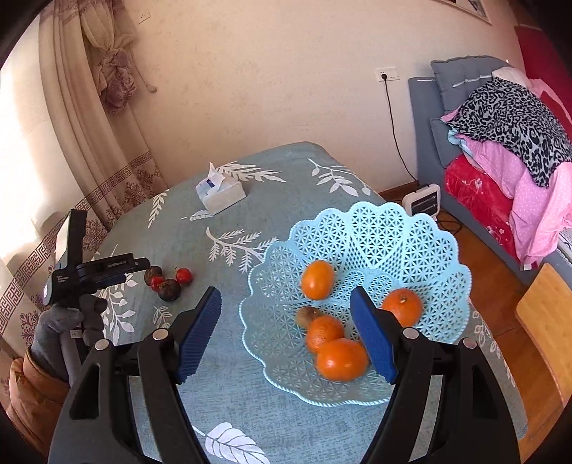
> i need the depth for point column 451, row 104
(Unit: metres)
0.906 m
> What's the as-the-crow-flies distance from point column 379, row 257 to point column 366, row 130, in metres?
1.254 m
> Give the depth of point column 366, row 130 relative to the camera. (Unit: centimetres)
120.7 cm
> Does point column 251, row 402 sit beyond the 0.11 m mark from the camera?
Yes
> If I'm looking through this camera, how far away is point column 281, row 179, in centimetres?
50.0 cm
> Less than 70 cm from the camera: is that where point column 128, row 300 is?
Yes
